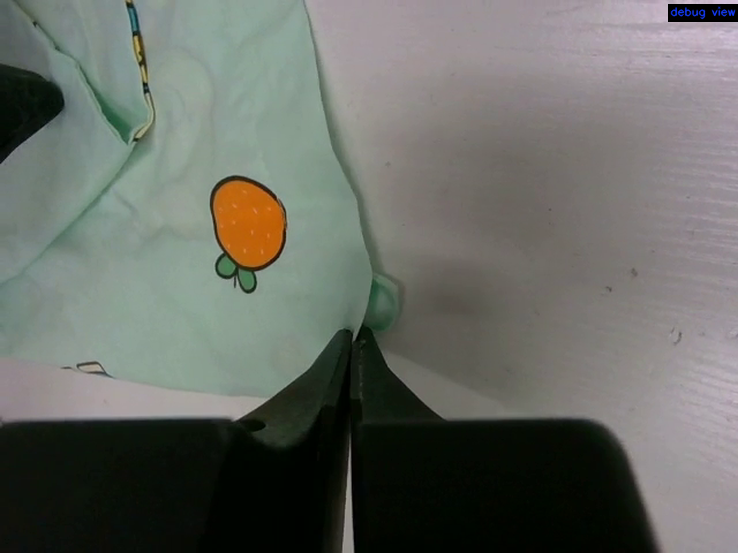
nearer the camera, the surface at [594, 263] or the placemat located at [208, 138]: the surface at [594, 263]
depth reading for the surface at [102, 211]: 19.3cm
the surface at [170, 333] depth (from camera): 19.4cm
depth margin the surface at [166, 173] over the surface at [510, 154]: 5.5cm
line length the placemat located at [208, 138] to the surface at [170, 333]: 8.7cm
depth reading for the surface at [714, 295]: 9.9cm
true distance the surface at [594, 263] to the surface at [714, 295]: 2.5cm
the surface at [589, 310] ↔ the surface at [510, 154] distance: 4.3cm
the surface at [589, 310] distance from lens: 11.3cm
